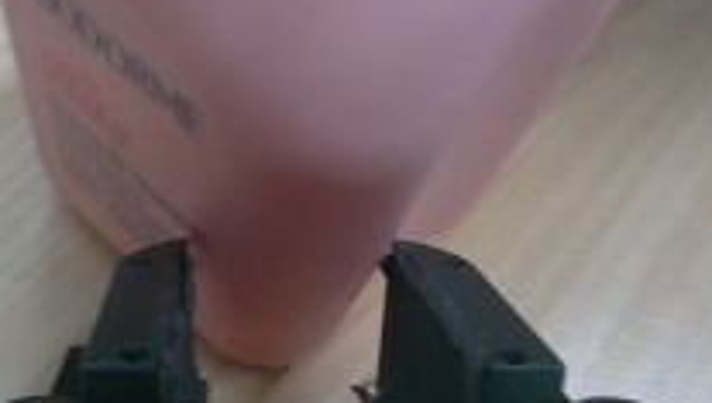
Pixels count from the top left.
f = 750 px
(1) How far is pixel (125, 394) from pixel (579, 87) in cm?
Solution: 14.8
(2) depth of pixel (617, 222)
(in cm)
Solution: 16.8
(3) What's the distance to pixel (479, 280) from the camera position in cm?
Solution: 9.1
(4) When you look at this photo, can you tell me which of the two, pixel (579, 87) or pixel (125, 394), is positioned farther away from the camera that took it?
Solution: pixel (579, 87)
